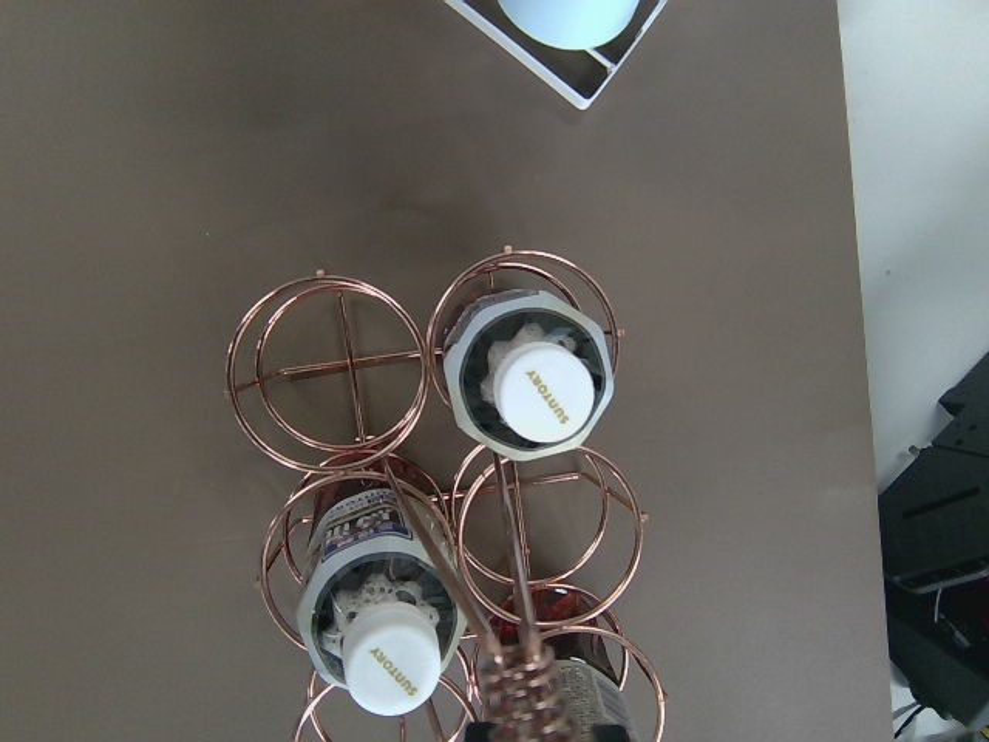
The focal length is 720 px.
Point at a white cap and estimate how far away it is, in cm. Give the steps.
Location: (390, 642)
Edge pixels: (343, 659), (439, 659)
Size in pixels = 439 - 343 = 96 px
True size: about 3.3 cm
Distance = focal length * true size / size in pixels = 720 * 3.3 / 96 = 24.8 cm
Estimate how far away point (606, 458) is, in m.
0.447
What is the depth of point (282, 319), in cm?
42.4
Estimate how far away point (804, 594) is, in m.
0.463
